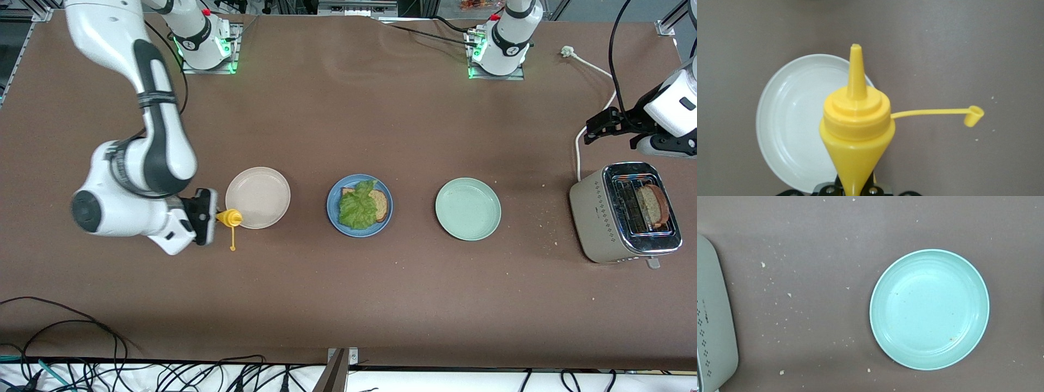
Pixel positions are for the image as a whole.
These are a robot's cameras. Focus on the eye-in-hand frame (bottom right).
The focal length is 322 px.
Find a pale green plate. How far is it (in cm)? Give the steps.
Position in the image: (931, 310)
Edge pixels: (929, 249), (929, 370)
Span in pixels = 370 - 249 = 121 px
Physical span ≈ 20.0 cm
Depth = focal length * physical span / span in pixels = 322 * 20.0 / 121 = 53.2 cm
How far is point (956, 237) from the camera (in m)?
0.53
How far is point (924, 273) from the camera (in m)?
0.53
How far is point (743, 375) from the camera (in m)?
0.56
